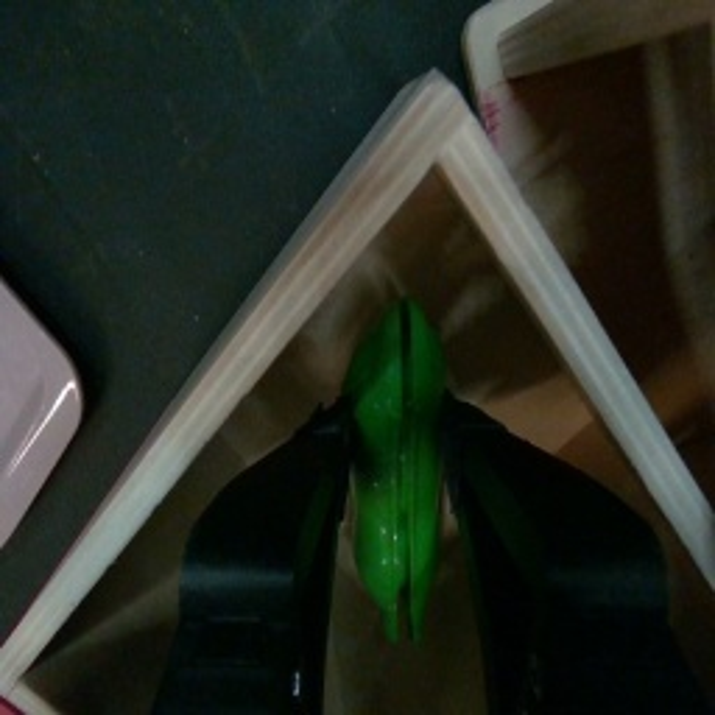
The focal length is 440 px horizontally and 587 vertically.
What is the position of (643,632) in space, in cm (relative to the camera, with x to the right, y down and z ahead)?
(4.4, 3.3, 6.8)

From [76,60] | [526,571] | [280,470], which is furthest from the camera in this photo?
[76,60]

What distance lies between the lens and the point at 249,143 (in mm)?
126

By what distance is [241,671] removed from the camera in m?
0.066

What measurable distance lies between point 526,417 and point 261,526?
10.5 centimetres

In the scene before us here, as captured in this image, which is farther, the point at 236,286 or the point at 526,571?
the point at 236,286

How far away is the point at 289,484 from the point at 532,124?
0.100m

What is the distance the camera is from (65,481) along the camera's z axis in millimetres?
157

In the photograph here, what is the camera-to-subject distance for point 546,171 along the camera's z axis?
12.7cm

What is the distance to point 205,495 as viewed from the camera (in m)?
0.156

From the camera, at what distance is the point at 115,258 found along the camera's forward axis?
0.442 ft

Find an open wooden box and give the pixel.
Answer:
[308, 266]

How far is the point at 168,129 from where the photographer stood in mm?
125

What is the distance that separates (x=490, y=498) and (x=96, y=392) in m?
0.130

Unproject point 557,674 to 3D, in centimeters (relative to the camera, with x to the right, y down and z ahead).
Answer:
(2.9, 3.6, 6.5)

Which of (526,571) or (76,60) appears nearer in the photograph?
(526,571)

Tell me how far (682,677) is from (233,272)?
125 mm

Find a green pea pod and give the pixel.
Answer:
[389,518]

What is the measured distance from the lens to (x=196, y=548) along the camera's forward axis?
0.072 m
